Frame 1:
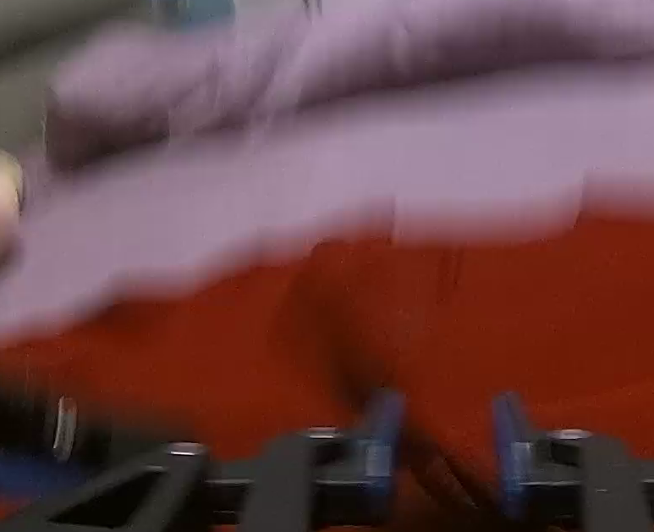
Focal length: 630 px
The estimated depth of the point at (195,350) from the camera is forty-five centimetres.
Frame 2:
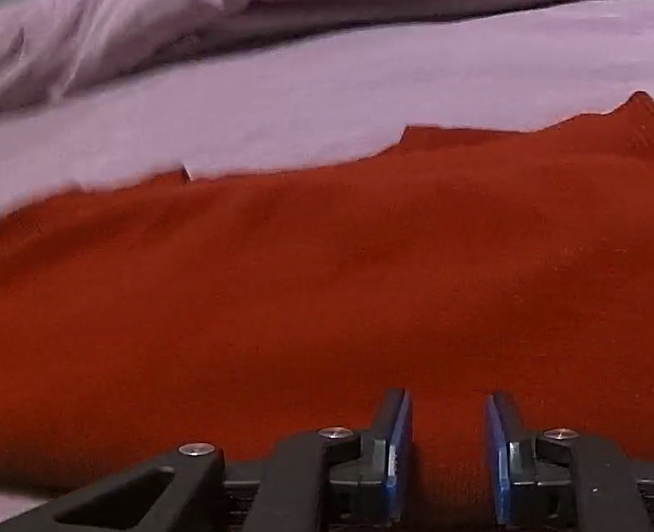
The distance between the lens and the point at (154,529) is seven centimetres.
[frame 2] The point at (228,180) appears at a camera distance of thirty-five centimetres.
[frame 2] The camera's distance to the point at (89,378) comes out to twenty-two centimetres.
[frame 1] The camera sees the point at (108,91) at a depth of one hundred seventeen centimetres.
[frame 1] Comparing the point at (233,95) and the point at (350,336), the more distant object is the point at (233,95).
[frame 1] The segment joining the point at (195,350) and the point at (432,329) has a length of eighteen centimetres.
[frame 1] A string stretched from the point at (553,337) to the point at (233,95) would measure eighty-seven centimetres.
